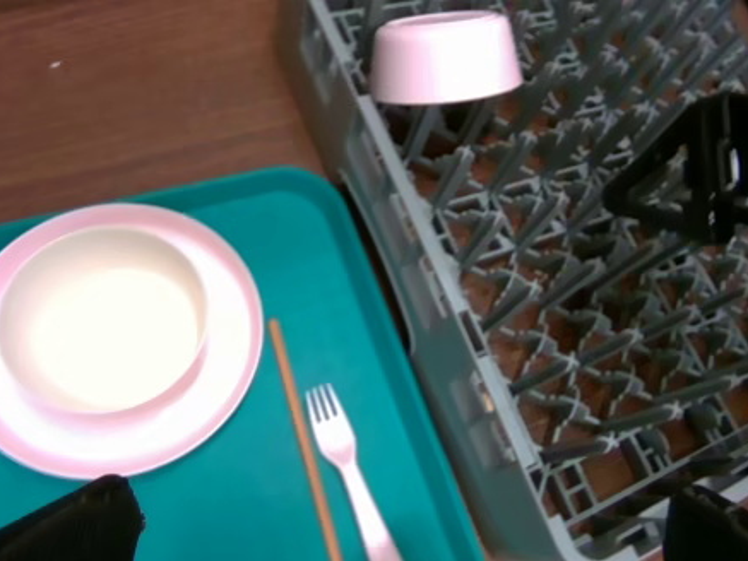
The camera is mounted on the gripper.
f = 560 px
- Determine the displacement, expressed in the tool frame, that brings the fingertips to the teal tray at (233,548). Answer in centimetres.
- Left 10.7cm; down 21.6cm; forward 17.6cm
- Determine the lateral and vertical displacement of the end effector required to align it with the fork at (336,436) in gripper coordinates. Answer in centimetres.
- Left 4.6cm; down 17.2cm
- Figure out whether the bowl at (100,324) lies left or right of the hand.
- Left
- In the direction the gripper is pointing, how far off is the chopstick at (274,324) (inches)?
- Approximately 11.1in
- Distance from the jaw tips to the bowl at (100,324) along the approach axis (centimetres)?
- Approximately 25.8cm
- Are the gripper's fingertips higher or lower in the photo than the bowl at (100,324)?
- Lower
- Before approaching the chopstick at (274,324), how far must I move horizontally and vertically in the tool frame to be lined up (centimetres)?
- Left 9.3cm; down 11.3cm
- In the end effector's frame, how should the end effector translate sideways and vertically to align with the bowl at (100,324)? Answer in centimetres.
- Left 20.4cm; down 10.0cm
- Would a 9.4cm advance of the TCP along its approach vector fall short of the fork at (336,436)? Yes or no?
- Yes
